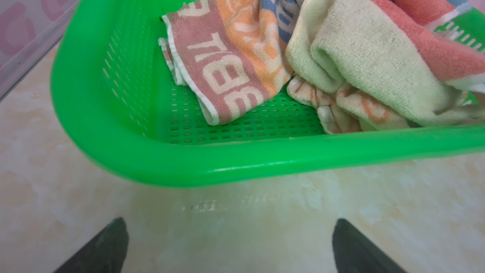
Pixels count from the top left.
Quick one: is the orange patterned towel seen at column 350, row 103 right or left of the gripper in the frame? Right.
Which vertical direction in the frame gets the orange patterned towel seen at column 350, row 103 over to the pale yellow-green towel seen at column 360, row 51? Up.
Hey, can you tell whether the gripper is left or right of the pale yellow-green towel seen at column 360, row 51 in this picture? Left.
